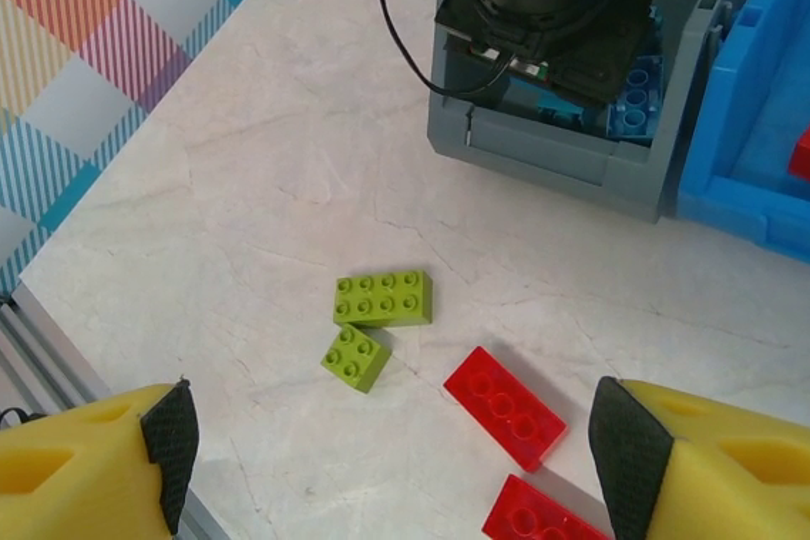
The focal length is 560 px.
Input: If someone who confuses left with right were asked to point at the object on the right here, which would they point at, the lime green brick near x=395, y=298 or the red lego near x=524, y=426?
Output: The lime green brick
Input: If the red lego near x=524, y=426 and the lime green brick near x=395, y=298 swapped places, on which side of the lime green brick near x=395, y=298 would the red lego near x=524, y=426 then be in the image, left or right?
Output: Left
